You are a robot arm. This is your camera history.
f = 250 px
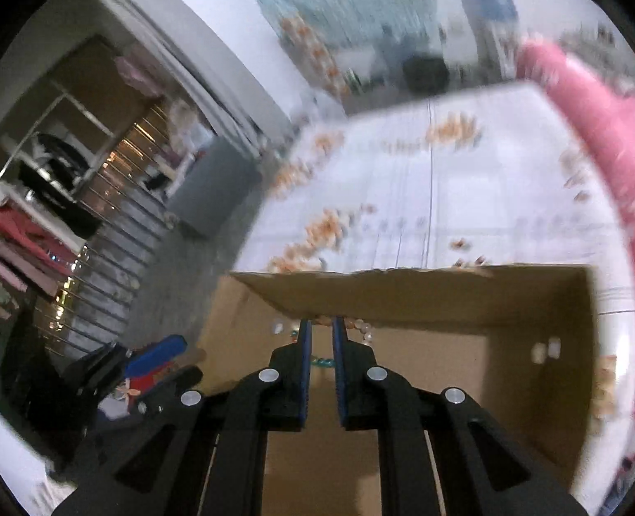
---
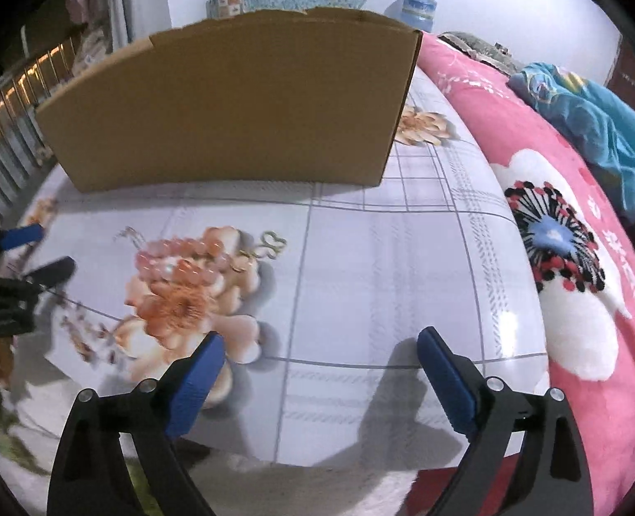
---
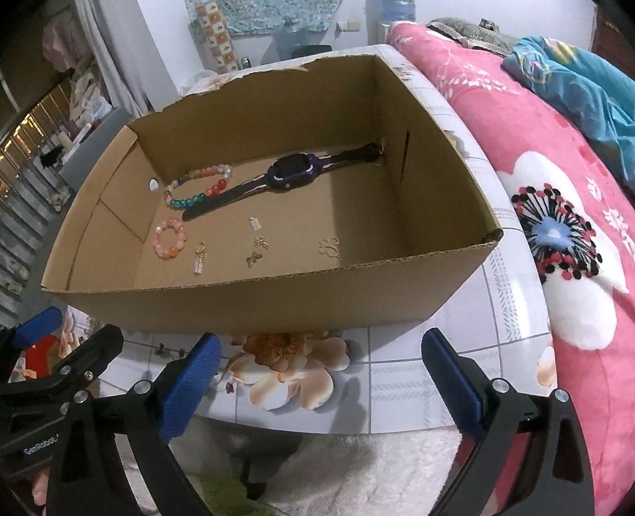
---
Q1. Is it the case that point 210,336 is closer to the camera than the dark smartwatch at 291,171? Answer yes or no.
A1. Yes.

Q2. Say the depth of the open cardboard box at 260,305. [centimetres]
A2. 11.5

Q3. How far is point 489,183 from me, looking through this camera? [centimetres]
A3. 20.8

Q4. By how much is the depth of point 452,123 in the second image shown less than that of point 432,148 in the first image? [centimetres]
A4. 12.3

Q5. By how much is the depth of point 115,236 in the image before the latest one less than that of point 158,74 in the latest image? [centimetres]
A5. 98.8

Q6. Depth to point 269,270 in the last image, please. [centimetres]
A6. 21.4

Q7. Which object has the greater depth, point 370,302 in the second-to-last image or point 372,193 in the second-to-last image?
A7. point 372,193 in the second-to-last image

